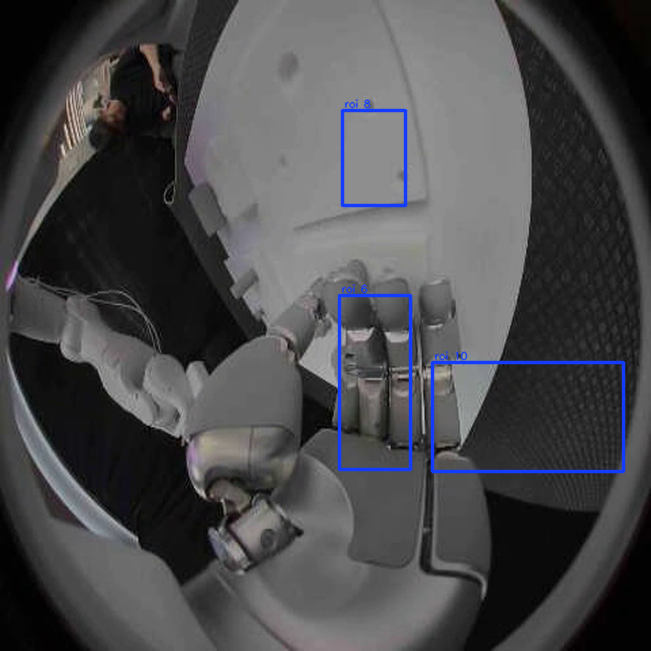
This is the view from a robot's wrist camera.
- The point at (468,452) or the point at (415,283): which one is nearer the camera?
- the point at (415,283)
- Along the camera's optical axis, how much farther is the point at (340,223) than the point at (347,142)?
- 4.3 centimeters
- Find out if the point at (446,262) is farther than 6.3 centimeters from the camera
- yes
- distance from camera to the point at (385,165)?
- 7.3 centimeters
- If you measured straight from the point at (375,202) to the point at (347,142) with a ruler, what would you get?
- 3.0 centimeters
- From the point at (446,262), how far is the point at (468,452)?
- 20.1 centimeters
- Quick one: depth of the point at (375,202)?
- 8.8 centimeters
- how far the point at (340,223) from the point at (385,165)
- 5.0 centimeters
